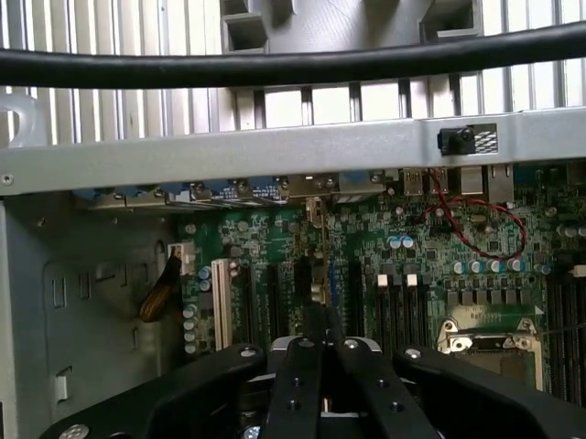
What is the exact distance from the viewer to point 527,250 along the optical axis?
263 mm

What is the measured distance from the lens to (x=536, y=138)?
118 millimetres

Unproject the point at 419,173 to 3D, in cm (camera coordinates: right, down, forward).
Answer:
(8.9, -3.5, 25.3)

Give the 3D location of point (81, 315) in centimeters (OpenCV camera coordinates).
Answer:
(-10.6, 4.6, 17.9)

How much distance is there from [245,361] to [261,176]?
6.1 cm

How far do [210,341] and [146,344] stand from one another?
52 millimetres

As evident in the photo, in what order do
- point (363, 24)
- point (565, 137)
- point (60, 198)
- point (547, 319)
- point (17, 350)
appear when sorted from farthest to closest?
1. point (363, 24)
2. point (547, 319)
3. point (60, 198)
4. point (17, 350)
5. point (565, 137)

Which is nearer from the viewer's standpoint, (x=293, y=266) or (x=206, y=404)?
(x=206, y=404)

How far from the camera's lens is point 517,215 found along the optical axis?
0.263m

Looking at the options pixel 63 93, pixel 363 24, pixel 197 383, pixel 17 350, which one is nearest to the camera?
pixel 197 383

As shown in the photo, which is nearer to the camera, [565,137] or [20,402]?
[565,137]

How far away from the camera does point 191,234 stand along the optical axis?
0.933 feet

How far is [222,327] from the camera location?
27.2 cm

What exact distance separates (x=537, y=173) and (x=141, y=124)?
12.28 inches

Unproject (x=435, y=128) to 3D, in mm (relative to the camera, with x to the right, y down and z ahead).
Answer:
(48, -32, 122)

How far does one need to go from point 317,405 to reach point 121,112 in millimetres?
303

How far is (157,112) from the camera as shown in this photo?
302 millimetres

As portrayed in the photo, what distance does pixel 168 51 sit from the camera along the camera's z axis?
0.300 meters

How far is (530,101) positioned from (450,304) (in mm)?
173

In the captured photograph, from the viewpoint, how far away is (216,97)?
0.299 m

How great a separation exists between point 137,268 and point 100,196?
0.080 metres

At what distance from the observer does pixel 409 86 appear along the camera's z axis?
11.40 inches

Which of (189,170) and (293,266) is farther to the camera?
(293,266)
